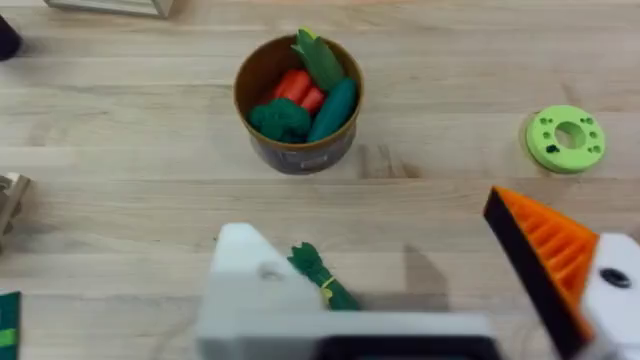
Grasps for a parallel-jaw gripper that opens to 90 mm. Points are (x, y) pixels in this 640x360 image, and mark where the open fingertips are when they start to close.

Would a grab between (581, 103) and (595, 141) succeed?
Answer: No

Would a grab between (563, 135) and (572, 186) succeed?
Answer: Yes

